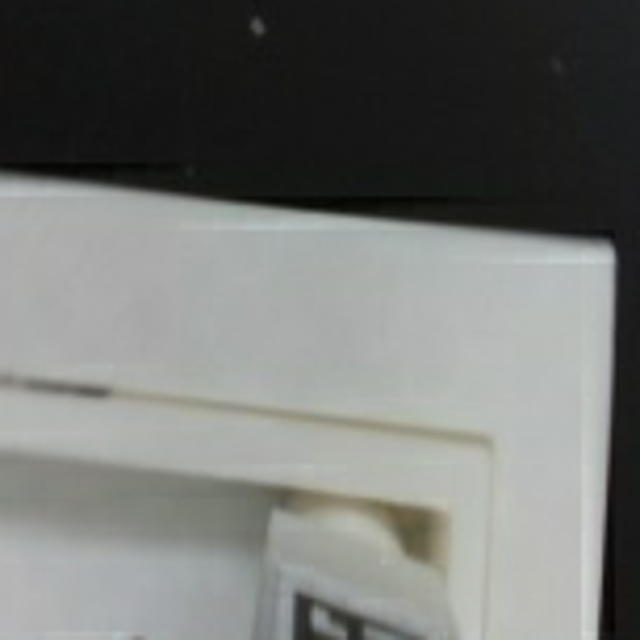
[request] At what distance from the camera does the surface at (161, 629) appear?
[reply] Close to 14.4 cm.
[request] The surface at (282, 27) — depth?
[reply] The camera is 14.3 cm from the surface at (282, 27).
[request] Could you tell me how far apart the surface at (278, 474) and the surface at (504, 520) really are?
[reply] Around 4.1 cm.
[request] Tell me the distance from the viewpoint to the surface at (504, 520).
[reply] 11.7 cm, roughly.
